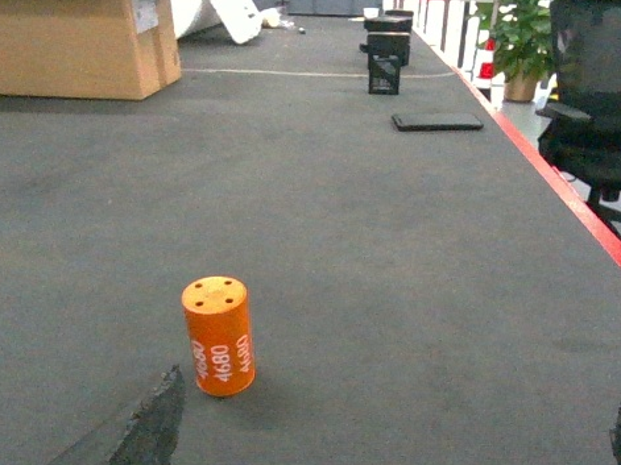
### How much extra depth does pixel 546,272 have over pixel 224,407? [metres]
0.171

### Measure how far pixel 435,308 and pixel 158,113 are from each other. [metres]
0.805

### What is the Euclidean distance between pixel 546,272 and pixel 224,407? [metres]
0.368

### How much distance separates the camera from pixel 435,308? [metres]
0.491

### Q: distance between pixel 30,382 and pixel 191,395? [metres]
0.127

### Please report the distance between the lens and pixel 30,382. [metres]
0.408

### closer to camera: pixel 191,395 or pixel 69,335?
pixel 191,395

